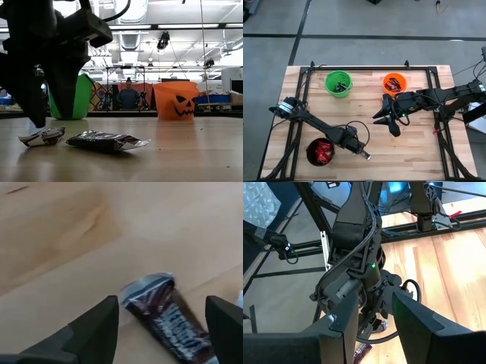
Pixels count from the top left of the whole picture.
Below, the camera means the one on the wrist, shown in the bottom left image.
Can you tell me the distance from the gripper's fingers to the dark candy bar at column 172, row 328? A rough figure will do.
About 0.02m from the dark candy bar at column 172, row 328.
